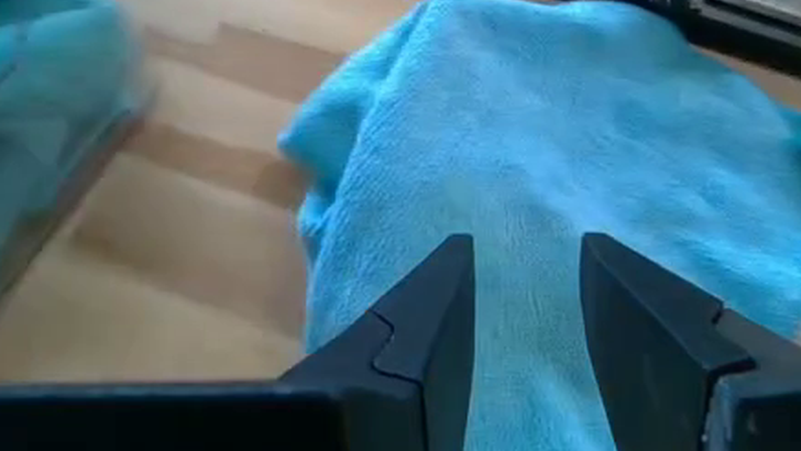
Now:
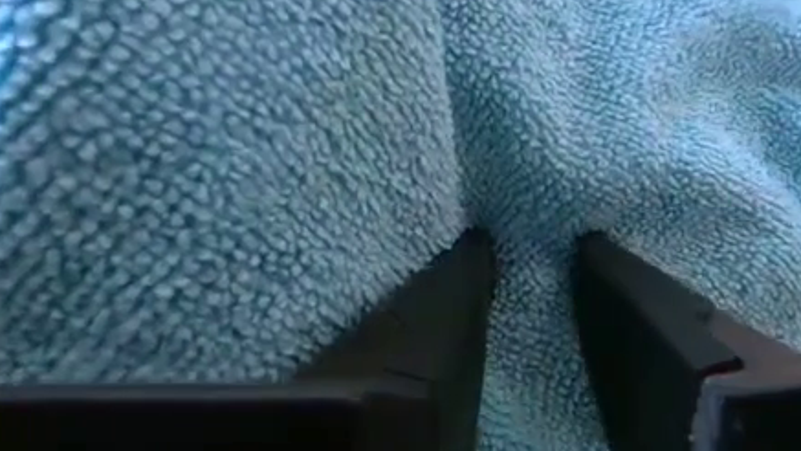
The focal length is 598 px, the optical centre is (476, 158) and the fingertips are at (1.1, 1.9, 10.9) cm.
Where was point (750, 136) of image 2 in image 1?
[670, 258]
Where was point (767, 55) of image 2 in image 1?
[675, 213]
